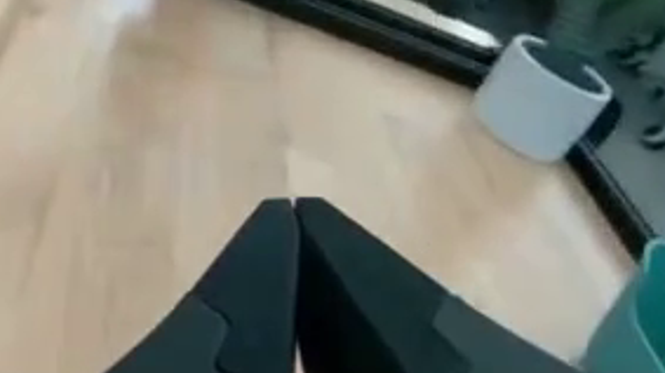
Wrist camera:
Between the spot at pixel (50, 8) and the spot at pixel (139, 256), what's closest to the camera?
The spot at pixel (139, 256).
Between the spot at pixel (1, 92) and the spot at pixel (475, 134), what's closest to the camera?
The spot at pixel (1, 92).
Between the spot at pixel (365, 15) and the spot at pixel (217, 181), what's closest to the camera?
The spot at pixel (217, 181).
